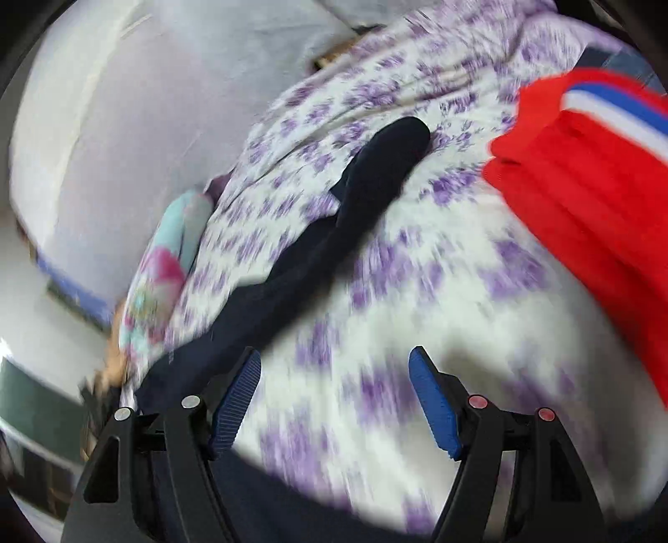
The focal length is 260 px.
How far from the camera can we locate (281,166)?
44.5 cm

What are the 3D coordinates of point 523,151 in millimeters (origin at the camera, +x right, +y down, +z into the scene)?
(120, -86, 115)

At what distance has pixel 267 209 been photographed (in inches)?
17.16

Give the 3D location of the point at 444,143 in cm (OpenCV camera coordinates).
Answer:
(11.4, -14.8, 22.4)

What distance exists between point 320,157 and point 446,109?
20.2cm

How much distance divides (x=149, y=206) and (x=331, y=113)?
2.246ft

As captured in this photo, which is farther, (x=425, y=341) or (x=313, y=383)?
(x=313, y=383)

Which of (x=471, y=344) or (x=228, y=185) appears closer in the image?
(x=471, y=344)

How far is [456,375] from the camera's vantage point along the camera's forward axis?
0.411 feet

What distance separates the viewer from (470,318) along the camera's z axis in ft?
0.444

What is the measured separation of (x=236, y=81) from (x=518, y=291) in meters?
0.621

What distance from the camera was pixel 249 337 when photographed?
23.2cm

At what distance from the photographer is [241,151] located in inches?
22.43

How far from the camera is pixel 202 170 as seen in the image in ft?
2.032

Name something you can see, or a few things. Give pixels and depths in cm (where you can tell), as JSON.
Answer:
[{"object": "red garment", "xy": [585, 201]}, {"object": "purple-flowered bedsheet", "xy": [418, 293], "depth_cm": 16.7}]

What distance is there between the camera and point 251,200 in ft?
1.608

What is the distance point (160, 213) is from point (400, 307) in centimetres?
86.4
